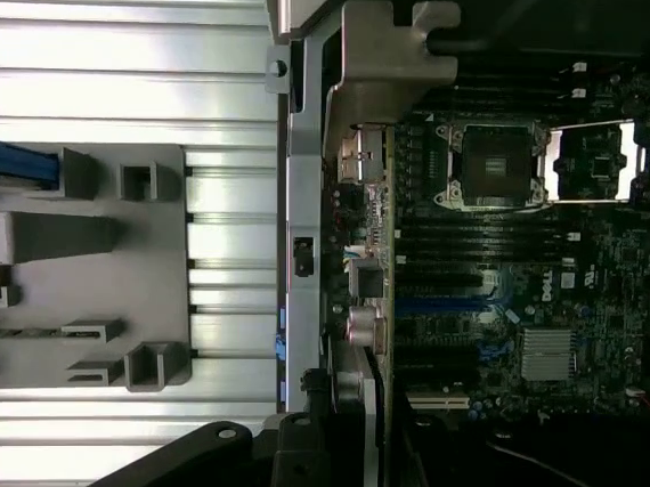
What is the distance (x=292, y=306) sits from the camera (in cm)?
22.3

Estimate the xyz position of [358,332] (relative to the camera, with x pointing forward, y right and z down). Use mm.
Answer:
(142, 11, 28)

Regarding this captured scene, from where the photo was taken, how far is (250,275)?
0.391 metres

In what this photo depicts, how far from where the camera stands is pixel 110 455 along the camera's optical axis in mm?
397

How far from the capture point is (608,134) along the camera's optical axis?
1.230 ft

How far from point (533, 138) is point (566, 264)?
0.107 metres

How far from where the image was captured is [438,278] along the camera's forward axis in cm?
37.5

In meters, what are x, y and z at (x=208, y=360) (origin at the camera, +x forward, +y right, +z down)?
(0.395, -0.103, 0.104)

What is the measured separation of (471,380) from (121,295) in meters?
0.310

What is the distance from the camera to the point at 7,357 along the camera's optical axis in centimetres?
38.3

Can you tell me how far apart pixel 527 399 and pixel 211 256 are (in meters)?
0.303

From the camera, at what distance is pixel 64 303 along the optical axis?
383 millimetres

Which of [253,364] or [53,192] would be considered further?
[253,364]

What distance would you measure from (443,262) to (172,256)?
9.03 inches

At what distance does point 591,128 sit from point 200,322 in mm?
373

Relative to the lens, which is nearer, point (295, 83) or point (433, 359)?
point (295, 83)

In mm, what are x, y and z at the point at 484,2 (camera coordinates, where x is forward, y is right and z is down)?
(284, 100, -152)

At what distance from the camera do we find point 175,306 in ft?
1.271

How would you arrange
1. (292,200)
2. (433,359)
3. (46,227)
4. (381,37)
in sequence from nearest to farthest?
(381,37) → (292,200) → (46,227) → (433,359)

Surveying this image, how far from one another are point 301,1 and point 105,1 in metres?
0.248

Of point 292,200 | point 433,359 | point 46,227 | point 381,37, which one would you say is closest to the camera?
point 381,37

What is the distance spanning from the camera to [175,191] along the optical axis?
15.01 inches

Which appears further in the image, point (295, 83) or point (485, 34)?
point (485, 34)
